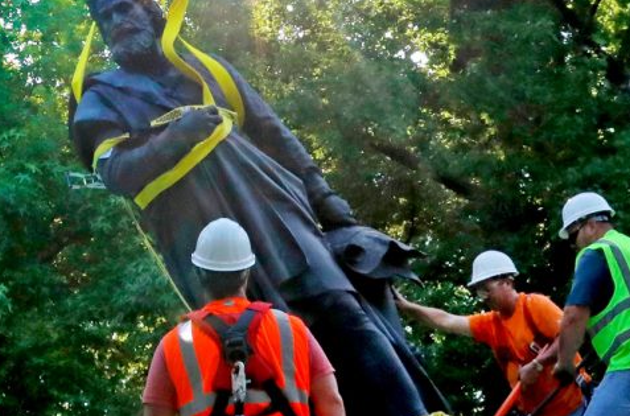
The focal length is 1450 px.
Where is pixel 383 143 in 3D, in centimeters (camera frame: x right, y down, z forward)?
(83, -78, 1754)

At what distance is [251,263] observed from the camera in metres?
4.19

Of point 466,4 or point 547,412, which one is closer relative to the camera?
point 547,412

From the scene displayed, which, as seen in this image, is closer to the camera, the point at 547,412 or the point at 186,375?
the point at 186,375

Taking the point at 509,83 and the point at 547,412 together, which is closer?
the point at 547,412

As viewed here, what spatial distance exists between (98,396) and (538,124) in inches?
236

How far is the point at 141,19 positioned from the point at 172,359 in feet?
10.8

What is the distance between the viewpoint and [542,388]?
774cm

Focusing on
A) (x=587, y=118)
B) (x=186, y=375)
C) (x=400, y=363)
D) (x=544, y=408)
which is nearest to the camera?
(x=186, y=375)

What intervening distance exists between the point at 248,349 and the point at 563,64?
45.4ft

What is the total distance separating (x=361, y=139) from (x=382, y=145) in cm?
31

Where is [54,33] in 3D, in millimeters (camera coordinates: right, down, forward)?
(-3267, -2189, 18214)

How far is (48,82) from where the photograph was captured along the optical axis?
1797 centimetres

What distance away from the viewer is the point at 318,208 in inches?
277

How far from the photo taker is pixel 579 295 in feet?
22.0

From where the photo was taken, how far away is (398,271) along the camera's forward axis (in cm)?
679

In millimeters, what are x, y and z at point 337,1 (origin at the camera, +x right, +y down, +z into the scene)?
(282, -2591, 18310)

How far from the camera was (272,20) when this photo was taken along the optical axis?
18152 millimetres

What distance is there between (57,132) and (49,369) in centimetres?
272

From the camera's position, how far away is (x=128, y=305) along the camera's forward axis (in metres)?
15.9

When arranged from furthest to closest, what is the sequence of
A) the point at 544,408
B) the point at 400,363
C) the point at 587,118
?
the point at 587,118
the point at 544,408
the point at 400,363

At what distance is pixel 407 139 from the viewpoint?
1730 cm

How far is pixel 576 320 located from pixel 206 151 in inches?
73.7
